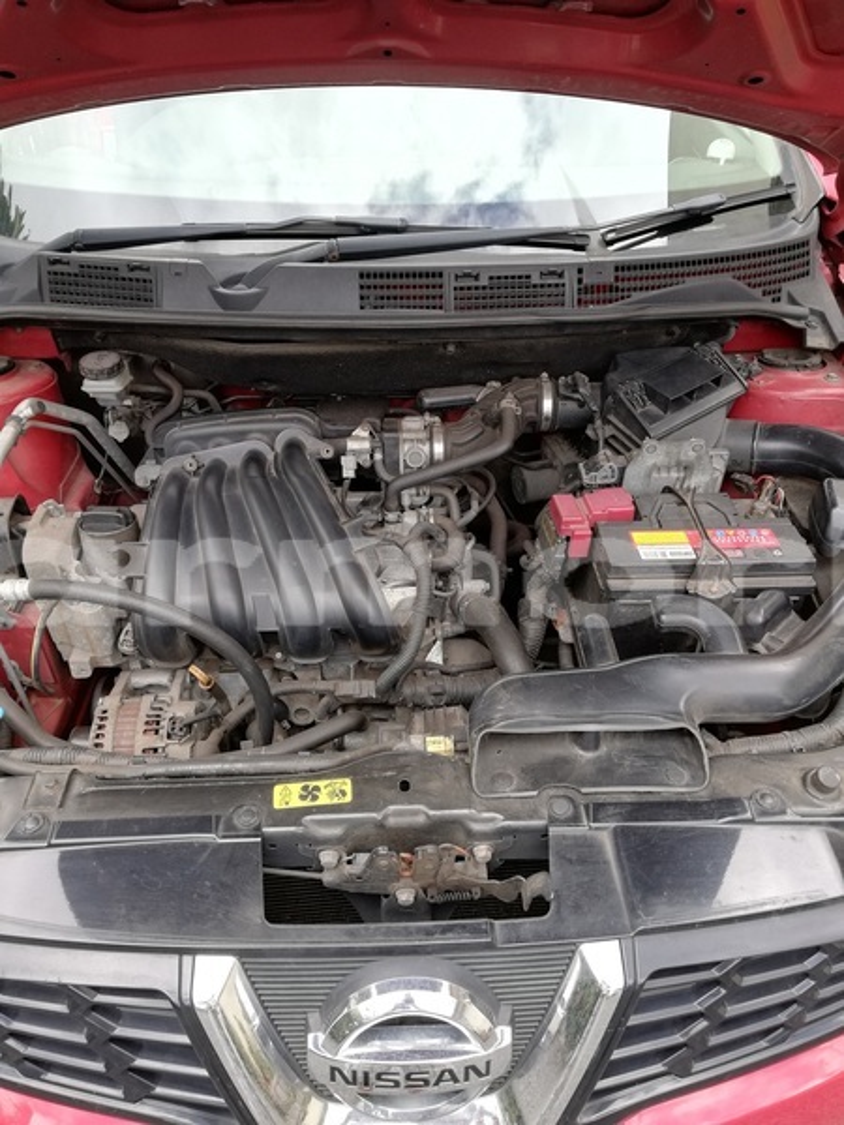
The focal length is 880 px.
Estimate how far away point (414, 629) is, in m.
0.949
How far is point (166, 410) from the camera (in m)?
1.230
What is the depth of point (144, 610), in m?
0.835
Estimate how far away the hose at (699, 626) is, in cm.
99.0
